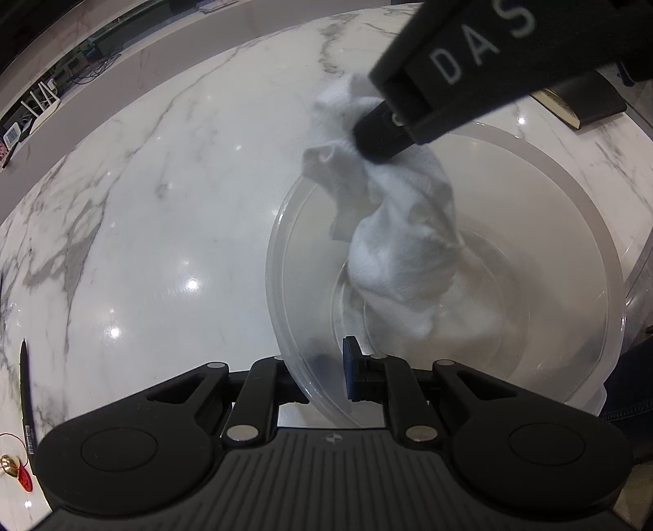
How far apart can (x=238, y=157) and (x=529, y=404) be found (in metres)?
0.26

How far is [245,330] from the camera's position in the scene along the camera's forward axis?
0.576 ft

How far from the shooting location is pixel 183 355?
171 millimetres

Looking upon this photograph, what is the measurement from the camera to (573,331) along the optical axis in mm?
144

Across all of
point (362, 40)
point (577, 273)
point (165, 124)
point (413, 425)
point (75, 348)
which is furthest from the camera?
point (362, 40)

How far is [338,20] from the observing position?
0.37 m

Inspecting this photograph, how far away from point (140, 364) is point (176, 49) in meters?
1.27

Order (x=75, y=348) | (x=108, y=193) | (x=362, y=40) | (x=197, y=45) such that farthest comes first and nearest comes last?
(x=197, y=45) → (x=362, y=40) → (x=108, y=193) → (x=75, y=348)

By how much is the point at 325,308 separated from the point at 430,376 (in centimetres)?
8.3

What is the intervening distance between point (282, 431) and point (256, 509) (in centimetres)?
2.3

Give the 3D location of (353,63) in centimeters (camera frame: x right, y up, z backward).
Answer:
(2.4, 24.3, -29.4)

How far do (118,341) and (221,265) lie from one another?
100 millimetres

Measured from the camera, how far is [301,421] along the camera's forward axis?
5.96 inches

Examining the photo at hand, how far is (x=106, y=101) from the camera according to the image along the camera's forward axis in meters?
0.84

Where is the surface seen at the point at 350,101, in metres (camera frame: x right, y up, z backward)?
(0.006, 0.058, -0.092)

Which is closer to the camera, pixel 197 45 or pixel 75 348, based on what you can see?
pixel 75 348

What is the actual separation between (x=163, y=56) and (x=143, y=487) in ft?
4.52

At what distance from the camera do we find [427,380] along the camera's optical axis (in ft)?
0.29

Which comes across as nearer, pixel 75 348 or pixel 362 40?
pixel 75 348

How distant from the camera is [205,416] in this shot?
0.07 meters

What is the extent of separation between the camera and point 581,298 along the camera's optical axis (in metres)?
0.15

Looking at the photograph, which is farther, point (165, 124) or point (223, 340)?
point (165, 124)

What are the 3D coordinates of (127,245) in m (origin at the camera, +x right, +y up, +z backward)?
(-0.173, 0.022, -0.214)
